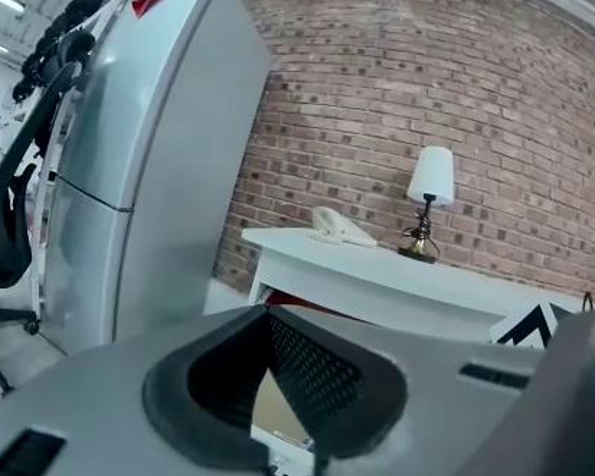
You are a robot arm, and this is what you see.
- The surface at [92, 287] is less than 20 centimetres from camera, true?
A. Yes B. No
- B
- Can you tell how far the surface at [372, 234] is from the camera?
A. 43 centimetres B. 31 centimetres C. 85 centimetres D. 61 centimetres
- C
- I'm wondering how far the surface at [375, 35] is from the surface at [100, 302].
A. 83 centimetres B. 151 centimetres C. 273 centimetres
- B
